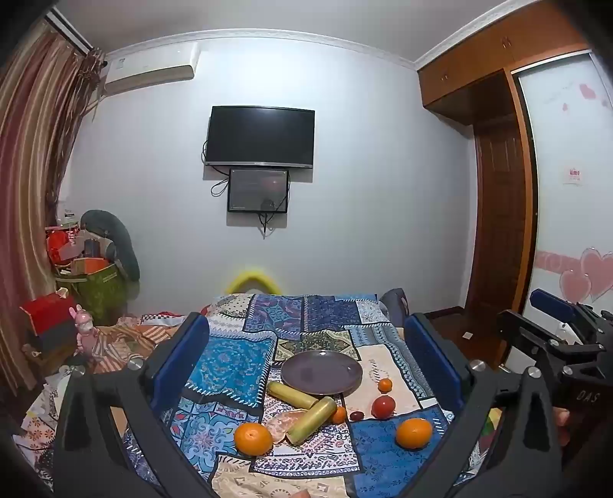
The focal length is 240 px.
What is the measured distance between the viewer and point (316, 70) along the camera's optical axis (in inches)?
58.40

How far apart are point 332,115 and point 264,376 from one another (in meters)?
1.712

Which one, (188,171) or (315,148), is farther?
(315,148)

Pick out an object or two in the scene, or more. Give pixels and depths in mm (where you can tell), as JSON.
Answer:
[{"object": "TV", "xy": [261, 138], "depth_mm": 1426}, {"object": "dark grape", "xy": [356, 416], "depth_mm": 361}, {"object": "green bag", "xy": [102, 291]}, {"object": "wooden door", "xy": [498, 230], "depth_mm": 1637}, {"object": "patchwork cloth", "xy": [238, 356], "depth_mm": 532}, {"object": "red tomato", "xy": [383, 407], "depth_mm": 362}]

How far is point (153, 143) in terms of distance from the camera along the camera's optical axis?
1.317 m

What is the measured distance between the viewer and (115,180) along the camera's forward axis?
50.12 inches

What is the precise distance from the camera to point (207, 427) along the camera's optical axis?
29.9 cm

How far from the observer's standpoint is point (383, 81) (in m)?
1.606

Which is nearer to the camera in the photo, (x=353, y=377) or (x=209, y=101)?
(x=353, y=377)

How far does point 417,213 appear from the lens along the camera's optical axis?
183.2 cm

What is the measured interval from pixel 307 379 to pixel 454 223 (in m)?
2.113

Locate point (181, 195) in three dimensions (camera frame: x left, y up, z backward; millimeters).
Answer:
(867, 350, -1427)

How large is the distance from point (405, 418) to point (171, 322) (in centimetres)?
96.6

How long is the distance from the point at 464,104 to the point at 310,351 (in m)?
2.212

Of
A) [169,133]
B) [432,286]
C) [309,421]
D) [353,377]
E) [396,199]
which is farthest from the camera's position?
[432,286]

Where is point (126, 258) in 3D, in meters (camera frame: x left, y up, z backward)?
(1.248, -0.076, -1.271)

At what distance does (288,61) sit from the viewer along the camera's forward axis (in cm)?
142.5

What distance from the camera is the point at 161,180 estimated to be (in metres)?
1.377
